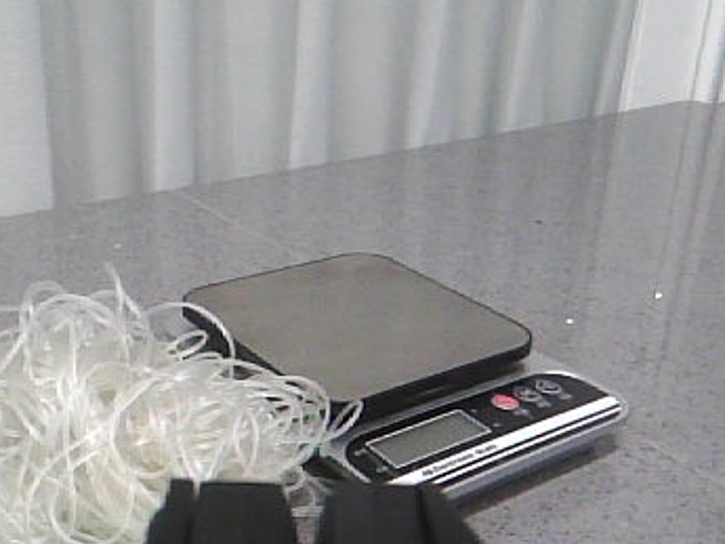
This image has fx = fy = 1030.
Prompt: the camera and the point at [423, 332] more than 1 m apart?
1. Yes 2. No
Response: 2.

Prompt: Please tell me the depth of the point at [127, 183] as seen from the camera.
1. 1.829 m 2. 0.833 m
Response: 2.

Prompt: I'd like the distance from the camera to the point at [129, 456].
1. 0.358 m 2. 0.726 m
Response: 1.

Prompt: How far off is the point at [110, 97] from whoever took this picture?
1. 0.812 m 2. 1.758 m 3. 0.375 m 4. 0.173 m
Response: 1.

